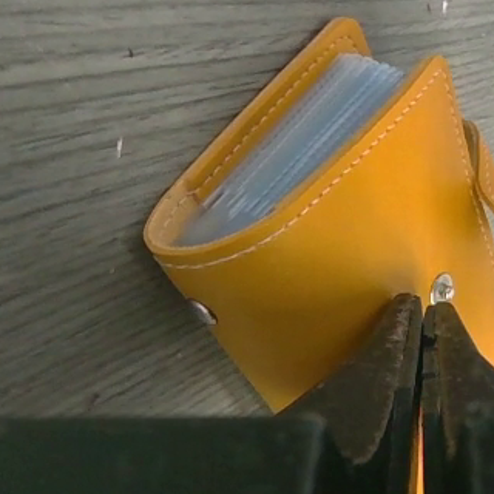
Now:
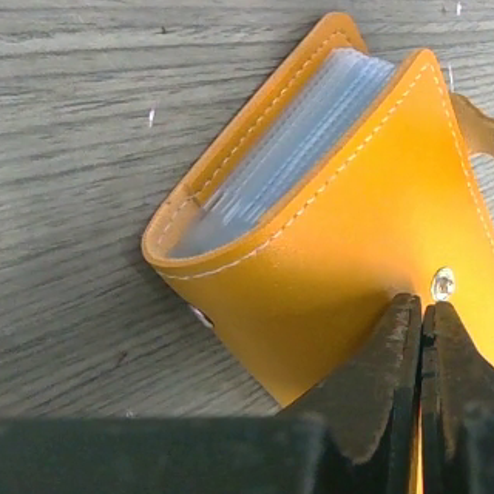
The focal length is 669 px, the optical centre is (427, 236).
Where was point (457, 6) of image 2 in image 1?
[443, 4]
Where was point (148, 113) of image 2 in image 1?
[116, 143]
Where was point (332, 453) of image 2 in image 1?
on the gripper
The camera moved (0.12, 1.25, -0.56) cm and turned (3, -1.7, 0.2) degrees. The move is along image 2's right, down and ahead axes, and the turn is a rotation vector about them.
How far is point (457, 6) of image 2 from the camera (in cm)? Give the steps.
Match in image 1: (443, 4)
Lens distortion: small
Without the rotation = (443, 4) rotated by (-3, 1.7, -0.2) degrees = (462, 42)
Disparity in y = 42 - 6 = 36 px
Pixels from centre = 42 - 236 = -194 px
Depth = (focal length * move down - pixels from centre * move ahead) / disparity = (669 * 1.25 - (-194) * (-0.56)) / 36 = (836.25 - 108.64) / 36 = 727.61 / 36 = 20.2 cm
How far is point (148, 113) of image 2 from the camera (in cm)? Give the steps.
Match in image 1: (116, 143)
Lens distortion: small
Without the rotation = (116, 143) rotated by (-3, 1.7, -0.2) degrees = (141, 180)
Disparity in y = 180 - 113 = 67 px
Pixels from centre = 180 - 236 = -56 px
Depth = (focal length * move down - pixels from centre * move ahead) / disparity = (669 * 1.25 - (-56) * (-0.56)) / 67 = (836.25 - 31.36) / 67 = 804.89 / 67 = 12.0 cm
